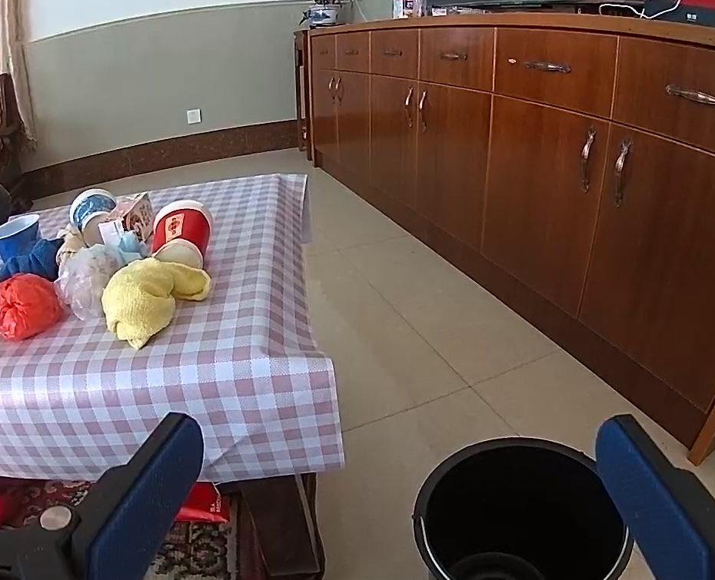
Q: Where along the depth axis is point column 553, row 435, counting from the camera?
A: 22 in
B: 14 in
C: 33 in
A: C
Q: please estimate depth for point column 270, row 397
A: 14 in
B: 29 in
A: A
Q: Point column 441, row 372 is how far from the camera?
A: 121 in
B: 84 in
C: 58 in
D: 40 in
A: D
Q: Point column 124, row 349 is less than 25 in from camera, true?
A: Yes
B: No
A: A
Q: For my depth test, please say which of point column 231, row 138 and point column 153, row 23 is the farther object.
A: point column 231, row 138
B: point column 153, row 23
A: A
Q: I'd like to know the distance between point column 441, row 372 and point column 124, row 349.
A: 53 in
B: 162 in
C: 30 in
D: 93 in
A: C
